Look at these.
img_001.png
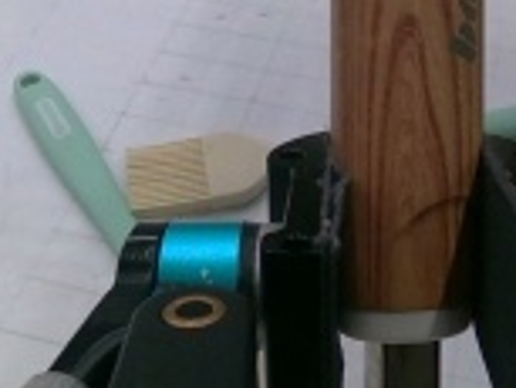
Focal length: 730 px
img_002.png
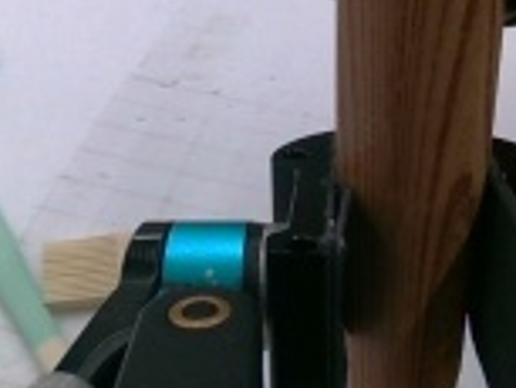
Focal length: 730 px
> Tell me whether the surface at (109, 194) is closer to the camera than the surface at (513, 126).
Yes.
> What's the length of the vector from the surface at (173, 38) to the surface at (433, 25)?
About 0.351 meters.
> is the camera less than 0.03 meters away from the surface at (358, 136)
No.
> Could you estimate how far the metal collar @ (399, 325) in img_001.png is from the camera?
About 0.087 meters from the camera.
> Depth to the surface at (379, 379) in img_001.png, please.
Somewhere near 0.088 meters.
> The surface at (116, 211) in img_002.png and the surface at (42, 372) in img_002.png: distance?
That's roughly 0.079 meters.
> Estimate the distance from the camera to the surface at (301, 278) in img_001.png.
The depth is 0.076 meters.
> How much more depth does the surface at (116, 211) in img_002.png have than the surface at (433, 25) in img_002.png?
0.245 meters, approximately.
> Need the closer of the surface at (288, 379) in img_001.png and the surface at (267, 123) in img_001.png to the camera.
Should be the surface at (288, 379) in img_001.png.
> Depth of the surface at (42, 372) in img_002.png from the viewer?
Around 0.267 meters.
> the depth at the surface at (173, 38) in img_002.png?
Around 0.415 meters.
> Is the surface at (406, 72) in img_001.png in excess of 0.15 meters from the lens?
No.
